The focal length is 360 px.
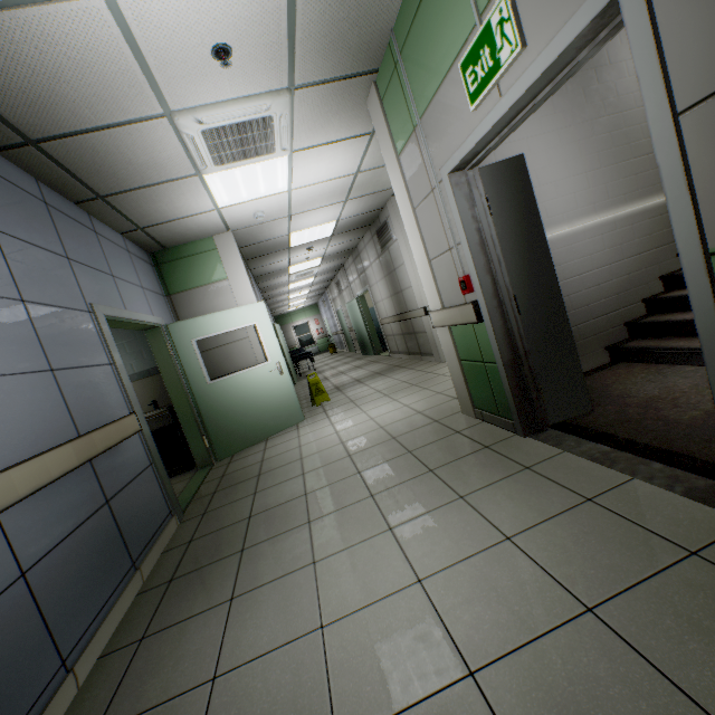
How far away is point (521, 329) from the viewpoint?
2785mm

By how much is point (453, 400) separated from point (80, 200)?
14.9 ft

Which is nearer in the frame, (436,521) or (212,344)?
(436,521)

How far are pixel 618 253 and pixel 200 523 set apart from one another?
505 centimetres

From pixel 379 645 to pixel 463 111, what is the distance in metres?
2.92

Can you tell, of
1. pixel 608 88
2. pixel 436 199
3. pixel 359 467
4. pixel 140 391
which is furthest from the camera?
pixel 140 391

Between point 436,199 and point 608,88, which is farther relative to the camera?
point 608,88

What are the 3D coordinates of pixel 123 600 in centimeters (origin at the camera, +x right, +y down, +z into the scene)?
(-150, 156, 229)

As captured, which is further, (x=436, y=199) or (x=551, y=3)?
(x=436, y=199)

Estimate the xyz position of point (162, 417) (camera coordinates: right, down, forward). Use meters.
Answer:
(-2.76, 0.85, 5.06)

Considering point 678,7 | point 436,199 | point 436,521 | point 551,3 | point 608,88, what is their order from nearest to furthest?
point 678,7, point 551,3, point 436,521, point 436,199, point 608,88

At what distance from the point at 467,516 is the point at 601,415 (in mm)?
1506

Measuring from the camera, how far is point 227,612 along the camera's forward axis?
6.43 ft

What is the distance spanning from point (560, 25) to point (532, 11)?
19cm

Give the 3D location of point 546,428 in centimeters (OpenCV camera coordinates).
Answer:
(151, 57, 286)

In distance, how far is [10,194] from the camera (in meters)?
2.62

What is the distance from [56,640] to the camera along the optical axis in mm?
1759

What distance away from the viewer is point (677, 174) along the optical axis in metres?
1.28

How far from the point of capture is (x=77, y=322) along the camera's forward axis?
115 inches

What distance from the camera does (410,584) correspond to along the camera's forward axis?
1.73 m

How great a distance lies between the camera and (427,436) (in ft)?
11.6

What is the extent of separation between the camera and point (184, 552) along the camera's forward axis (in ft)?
9.19

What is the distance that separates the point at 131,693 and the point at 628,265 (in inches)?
207
